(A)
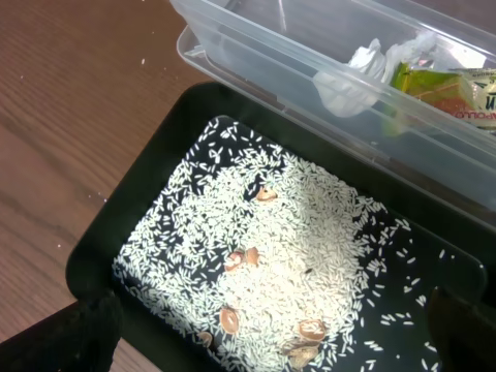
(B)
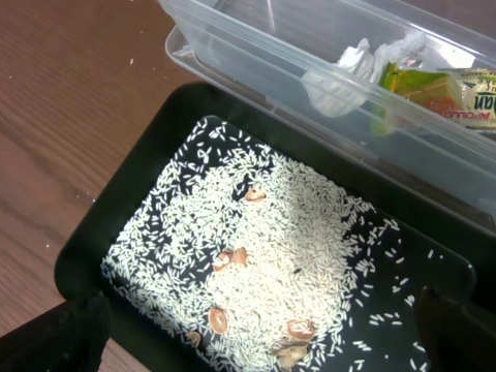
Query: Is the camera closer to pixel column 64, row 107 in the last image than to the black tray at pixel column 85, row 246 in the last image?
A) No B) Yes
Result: A
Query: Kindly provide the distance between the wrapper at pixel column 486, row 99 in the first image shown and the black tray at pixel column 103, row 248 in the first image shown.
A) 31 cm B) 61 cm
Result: A
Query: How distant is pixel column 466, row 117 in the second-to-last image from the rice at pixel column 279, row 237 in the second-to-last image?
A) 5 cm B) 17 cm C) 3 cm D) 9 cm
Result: B
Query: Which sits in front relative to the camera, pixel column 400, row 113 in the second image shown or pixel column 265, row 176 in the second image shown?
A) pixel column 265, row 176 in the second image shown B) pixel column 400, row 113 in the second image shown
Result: B
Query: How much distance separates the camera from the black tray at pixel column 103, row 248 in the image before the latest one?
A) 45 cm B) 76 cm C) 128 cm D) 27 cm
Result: D
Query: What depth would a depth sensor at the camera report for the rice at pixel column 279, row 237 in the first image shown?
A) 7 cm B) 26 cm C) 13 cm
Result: B
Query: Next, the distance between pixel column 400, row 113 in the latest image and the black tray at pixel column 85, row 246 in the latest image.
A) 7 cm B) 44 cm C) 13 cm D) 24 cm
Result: D
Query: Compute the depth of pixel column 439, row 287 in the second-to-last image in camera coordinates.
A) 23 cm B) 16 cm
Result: A
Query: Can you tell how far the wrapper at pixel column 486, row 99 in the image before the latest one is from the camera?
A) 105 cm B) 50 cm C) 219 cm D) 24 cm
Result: D
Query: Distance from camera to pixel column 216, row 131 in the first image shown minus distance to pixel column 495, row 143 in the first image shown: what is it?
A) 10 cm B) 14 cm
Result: B
